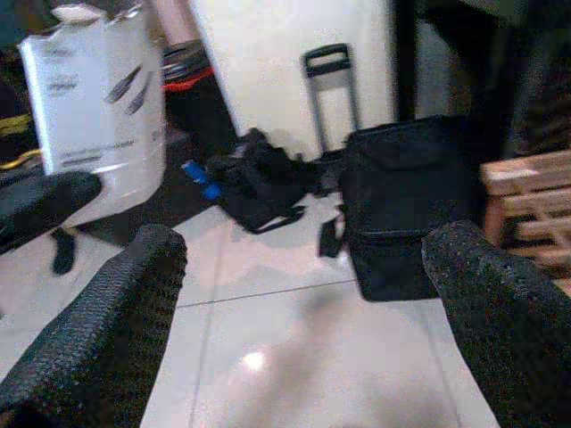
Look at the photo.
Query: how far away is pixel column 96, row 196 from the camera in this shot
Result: 210 millimeters
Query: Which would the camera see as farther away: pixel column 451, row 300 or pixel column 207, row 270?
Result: Pixel column 207, row 270
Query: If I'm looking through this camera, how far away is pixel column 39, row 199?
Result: 180 millimeters
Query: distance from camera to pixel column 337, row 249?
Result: 977 millimeters
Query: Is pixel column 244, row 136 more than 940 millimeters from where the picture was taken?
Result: Yes
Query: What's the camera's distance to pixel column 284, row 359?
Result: 823 millimeters
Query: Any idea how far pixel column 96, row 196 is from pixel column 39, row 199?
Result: 33 millimeters
